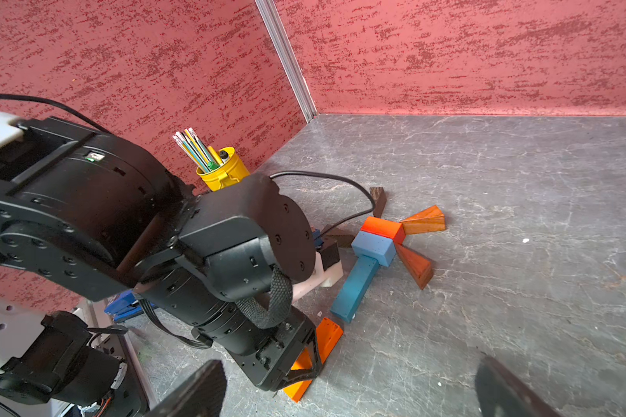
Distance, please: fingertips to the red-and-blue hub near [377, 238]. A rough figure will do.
Around 30 cm to the red-and-blue hub near [377, 238].

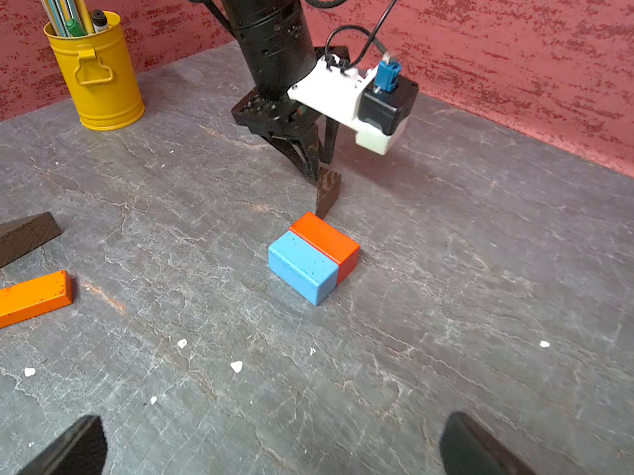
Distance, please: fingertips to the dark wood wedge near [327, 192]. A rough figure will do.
Around 28 cm to the dark wood wedge near [327, 192].

